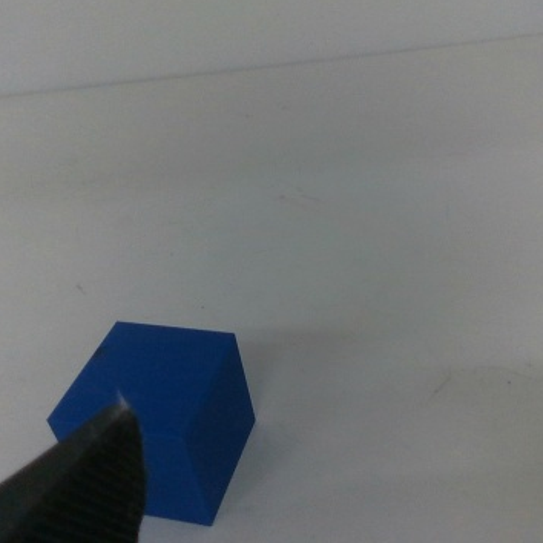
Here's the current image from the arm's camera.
1. how far from the blue cube at (x=157, y=417) are the gripper tips right now
Use inches. No need to be exact. Digits only.
5
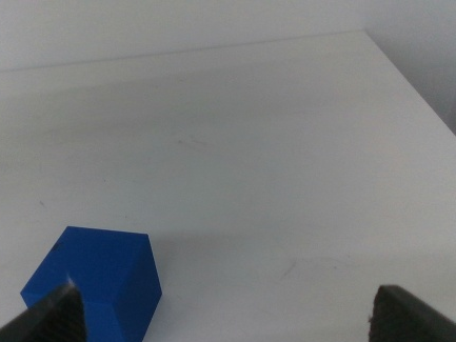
2. how far from the blue cube at (x=94, y=300) are the gripper tips right now
Use inches. No need to be exact. Digits only.
5
